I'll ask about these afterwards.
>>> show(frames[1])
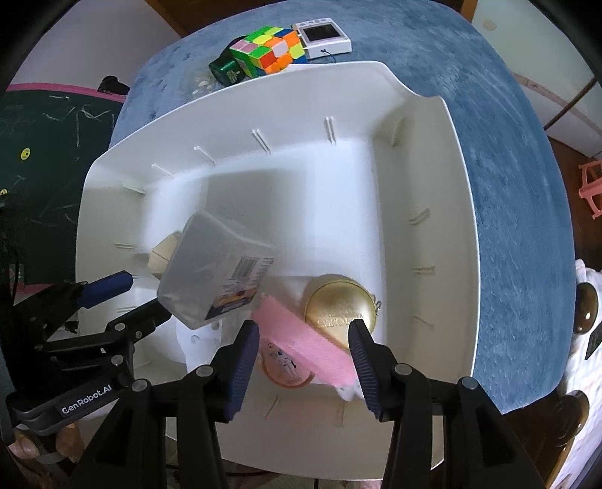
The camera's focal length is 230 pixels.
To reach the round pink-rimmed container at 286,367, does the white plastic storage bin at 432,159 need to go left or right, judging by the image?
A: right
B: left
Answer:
B
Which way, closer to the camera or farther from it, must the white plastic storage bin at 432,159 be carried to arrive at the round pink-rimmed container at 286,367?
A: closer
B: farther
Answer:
B
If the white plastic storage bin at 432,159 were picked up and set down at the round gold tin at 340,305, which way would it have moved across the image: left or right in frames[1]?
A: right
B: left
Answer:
B
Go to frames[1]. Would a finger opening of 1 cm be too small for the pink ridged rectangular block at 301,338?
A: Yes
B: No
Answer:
A
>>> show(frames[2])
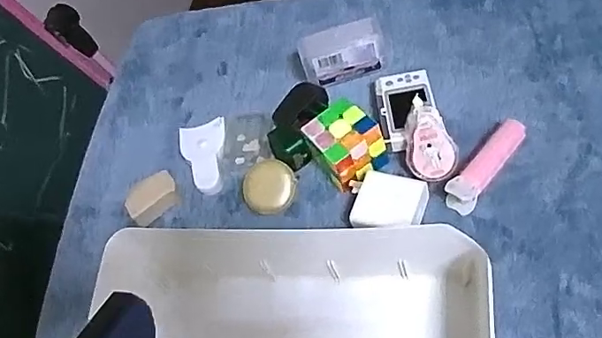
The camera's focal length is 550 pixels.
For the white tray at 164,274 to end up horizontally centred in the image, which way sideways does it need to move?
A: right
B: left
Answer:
A
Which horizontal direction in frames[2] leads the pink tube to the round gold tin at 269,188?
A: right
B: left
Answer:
B
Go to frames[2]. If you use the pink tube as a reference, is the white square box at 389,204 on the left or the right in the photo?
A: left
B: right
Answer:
A
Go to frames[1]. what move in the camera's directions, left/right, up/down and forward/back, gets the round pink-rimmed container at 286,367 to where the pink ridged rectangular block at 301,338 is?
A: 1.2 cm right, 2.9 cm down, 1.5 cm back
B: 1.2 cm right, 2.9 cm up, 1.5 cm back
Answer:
B
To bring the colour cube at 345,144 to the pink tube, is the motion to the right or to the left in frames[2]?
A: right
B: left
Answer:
A
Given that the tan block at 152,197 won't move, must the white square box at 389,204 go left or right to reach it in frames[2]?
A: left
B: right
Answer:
A
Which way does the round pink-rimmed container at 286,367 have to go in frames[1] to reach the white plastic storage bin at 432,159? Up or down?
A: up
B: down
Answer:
A
